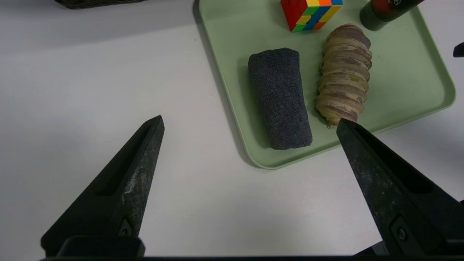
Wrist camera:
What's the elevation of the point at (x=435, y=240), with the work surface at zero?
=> It's 24.0 cm up.
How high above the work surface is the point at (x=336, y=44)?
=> It's 3.4 cm up.
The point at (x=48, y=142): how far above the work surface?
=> It's 0.0 cm up.
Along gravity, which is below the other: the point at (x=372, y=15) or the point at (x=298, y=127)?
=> It's the point at (x=372, y=15).
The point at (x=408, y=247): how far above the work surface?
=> Its height is 23.0 cm.
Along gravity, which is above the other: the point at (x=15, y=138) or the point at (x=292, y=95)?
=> It's the point at (x=292, y=95).
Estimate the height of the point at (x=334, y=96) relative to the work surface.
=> It's 3.8 cm up.
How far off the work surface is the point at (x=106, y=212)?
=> It's 21.6 cm up.
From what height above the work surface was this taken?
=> It's 29.5 cm up.
